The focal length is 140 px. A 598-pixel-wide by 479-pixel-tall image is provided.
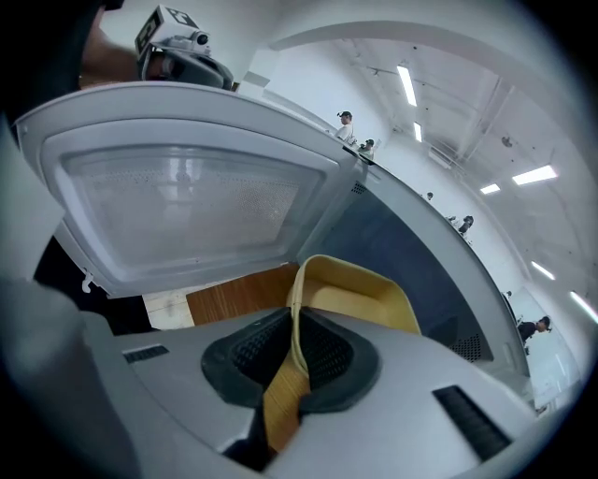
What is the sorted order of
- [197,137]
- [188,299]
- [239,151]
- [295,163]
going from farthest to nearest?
[188,299], [295,163], [239,151], [197,137]

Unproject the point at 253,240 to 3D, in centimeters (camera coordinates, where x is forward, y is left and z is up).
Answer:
(19.0, 6.4, -0.4)

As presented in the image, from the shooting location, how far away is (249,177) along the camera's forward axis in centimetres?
11.8

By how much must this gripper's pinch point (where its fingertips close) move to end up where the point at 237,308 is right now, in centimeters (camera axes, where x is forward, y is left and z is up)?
(10.3, 9.5, -6.3)

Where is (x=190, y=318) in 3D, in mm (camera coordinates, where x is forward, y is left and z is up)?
(176, 177, -130)

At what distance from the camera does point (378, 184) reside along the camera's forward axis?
16.0 centimetres

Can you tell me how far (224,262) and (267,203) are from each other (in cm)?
10.4

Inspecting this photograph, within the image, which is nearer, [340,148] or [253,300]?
[340,148]

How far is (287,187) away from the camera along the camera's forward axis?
0.156 meters

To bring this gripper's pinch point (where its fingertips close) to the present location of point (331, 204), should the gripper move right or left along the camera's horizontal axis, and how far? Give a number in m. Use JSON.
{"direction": "right", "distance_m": 0.057}

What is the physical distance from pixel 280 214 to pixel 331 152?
0.325 feet

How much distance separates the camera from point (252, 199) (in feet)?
0.461

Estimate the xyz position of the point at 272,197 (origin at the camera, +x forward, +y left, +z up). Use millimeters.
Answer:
(156, 31, 46)

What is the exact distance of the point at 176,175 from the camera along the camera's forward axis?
0.078 m

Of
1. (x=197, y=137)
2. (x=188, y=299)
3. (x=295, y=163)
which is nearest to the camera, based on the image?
(x=197, y=137)

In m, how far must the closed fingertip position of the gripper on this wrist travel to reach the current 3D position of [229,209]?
0.106

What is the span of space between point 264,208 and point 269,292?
16.5 centimetres

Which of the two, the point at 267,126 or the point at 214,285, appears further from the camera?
the point at 214,285

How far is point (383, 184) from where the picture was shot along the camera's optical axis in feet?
0.511

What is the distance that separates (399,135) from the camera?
377.8cm

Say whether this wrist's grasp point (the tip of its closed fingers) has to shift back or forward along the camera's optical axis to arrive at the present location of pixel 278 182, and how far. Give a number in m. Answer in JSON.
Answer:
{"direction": "forward", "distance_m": 0.037}

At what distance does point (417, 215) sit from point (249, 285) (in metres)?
0.274

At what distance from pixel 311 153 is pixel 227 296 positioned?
0.791ft

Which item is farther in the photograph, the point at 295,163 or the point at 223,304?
the point at 223,304

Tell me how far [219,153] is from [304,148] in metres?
0.073

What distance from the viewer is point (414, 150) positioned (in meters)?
3.636

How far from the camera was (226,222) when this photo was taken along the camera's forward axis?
139mm
